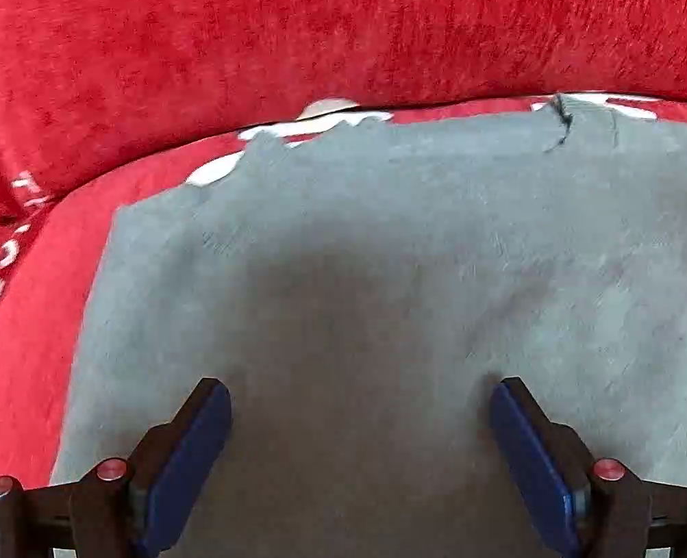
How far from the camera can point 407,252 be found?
0.16m

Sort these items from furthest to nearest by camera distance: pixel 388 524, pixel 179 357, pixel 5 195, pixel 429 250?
pixel 5 195, pixel 429 250, pixel 179 357, pixel 388 524

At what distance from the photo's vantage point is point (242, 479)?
0.361 feet

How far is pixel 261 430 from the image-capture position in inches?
4.72

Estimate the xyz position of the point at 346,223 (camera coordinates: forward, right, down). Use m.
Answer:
(0.182, 0.001, -0.024)

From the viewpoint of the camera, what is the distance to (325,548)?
0.10m

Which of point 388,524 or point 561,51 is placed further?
point 561,51

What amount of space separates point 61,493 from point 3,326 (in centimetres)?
21.5

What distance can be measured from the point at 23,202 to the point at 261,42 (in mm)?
249

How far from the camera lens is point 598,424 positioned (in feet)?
0.34

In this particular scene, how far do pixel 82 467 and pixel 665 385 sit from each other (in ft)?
0.64

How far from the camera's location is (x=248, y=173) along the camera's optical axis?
0.21 meters

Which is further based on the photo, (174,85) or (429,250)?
(174,85)

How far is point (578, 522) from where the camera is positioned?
6.0 cm

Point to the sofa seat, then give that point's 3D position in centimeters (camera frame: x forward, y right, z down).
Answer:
(6, 285), at (24.0, -24.9, 0.6)

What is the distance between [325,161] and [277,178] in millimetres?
26

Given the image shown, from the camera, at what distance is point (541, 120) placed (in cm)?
22.1

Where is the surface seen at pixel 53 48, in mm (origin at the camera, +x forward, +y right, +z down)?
(177, -171, -133)

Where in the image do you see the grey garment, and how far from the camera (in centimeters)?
(391, 230), 17.6 centimeters
